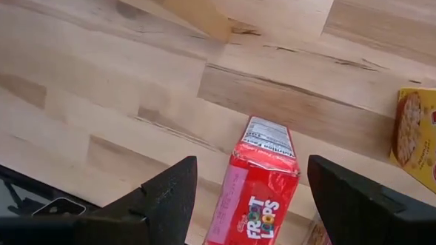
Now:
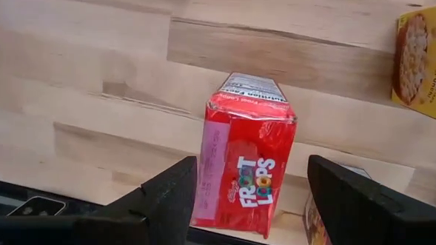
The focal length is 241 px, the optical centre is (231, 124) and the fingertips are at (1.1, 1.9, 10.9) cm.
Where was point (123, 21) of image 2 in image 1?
[165, 61]
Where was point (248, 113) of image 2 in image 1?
[262, 163]
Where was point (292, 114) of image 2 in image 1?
[297, 169]
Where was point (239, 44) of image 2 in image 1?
[260, 92]
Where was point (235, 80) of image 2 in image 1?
[254, 128]
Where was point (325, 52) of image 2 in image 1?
[334, 109]
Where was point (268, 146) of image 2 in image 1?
[275, 191]
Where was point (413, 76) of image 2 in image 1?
[408, 142]
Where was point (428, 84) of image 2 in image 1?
[419, 153]
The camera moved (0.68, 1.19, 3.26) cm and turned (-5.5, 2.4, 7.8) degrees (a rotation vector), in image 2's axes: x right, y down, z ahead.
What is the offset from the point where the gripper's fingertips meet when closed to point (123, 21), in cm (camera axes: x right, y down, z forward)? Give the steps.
Match in image 1: (165, 61)
Lens distortion: small
With the camera's turn undone = (165, 61) rotated by (5.5, -2.4, -7.8) degrees = (142, 45)
Parallax in y = 45 - 21 = 24 px
Pixels from centre = 45 - 124 = -79 px
Depth = (focal length * move down - pixels from centre * move ahead) / parallax = (241 * 1.19 - (-79) * 3.26) / 24 = (286.79 - (-257.54)) / 24 = 544.33 / 24 = 22.7 cm
Right of the camera = (x - centre x) * depth / focal length = (123 - 231) * 22.7 / 241 = -10.2 cm
Down from the camera = (y - centre y) * depth / focal length = (21 - 124) * 22.7 / 241 = -9.7 cm
Offset = (right, down, depth) - fingertips = (-10.2, -9.7, 22.7) - (1.1, 1.9, 10.9) = (-11.3, -11.6, 11.8) cm
Between the fingers? no
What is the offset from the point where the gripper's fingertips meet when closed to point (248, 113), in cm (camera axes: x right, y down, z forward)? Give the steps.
Match in image 1: (262, 163)
Lens distortion: small
With the camera's turn undone = (262, 163) rotated by (5.5, -2.4, -7.8) degrees = (255, 136)
Parallax in y = 136 - 113 = 23 px
Pixels from centre = 136 - 124 = 12 px
Depth = (focal length * move down - pixels from centre * move ahead) / parallax = (241 * 1.19 - 12 * 3.26) / 23 = (286.79 - 39.12) / 23 = 247.67 / 23 = 10.8 cm
Right of the camera = (x - centre x) * depth / focal length = (248 - 231) * 10.8 / 241 = 0.8 cm
Down from the camera = (y - centre y) * depth / focal length = (113 - 124) * 10.8 / 241 = -0.5 cm
Offset = (right, down, depth) - fingertips = (0.8, -0.5, 10.8) - (1.1, 1.9, 10.9) = (-0.3, -2.4, -0.1) cm
Between the fingers? no
